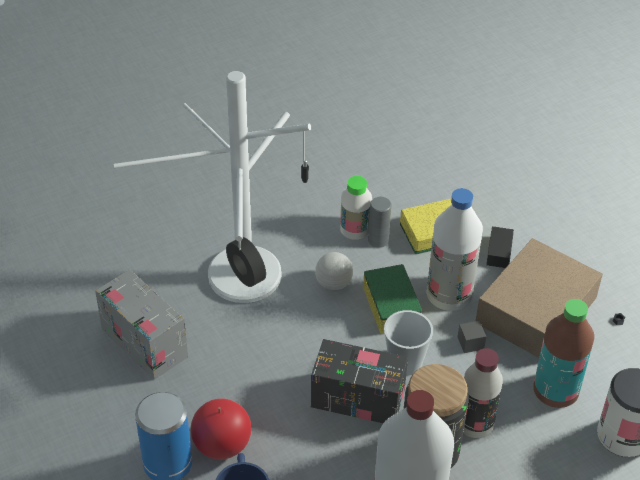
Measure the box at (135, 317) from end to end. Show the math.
Physical size ≈ 15.4 cm
Edge pixels: (103, 286), (181, 361)
Size in pixels = √((181 - 103)² + (361 - 286)²) = 108 px
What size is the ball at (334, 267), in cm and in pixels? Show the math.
Physical size ≈ 5.5 cm
Edge pixels: (334, 252), (334, 289)
Size in pixels = 289 - 252 = 37 px
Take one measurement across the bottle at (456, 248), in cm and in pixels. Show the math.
Physical size ≈ 6.7 cm
Edge pixels: (432, 245), (478, 252)
Size in pixels = √((478 - 432)² + (252 - 245)²) = 47 px
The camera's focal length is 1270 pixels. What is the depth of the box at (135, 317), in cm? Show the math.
Distance from the camera = focal length · physical size / size in pixels = 1270 · 15.4 / 108 = 181.1 cm
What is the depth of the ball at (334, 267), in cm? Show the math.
Distance from the camera = focal length · physical size / size in pixels = 1270 · 5.5 / 37 = 188.8 cm
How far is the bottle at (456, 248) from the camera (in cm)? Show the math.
Distance from the camera = focal length · physical size / size in pixels = 1270 · 6.7 / 47 = 181.0 cm
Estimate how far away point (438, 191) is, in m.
2.07
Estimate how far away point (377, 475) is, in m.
1.49
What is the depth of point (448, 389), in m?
1.61
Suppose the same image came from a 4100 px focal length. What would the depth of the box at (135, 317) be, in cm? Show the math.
Distance from the camera = focal length · physical size / size in pixels = 4100 · 15.4 / 108 = 584.6 cm
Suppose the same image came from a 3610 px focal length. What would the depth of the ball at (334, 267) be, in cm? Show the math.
Distance from the camera = focal length · physical size / size in pixels = 3610 · 5.5 / 37 = 536.6 cm
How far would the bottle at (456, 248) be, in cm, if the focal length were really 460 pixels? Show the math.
Distance from the camera = focal length · physical size / size in pixels = 460 · 6.7 / 47 = 65.6 cm
